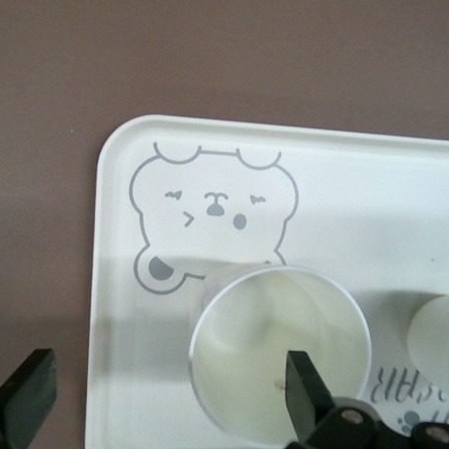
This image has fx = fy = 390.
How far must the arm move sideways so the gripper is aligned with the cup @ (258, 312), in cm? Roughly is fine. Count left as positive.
-5
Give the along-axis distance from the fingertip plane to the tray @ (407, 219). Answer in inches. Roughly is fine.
4
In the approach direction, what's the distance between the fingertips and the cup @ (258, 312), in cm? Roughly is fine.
8
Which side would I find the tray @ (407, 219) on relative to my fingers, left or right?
right
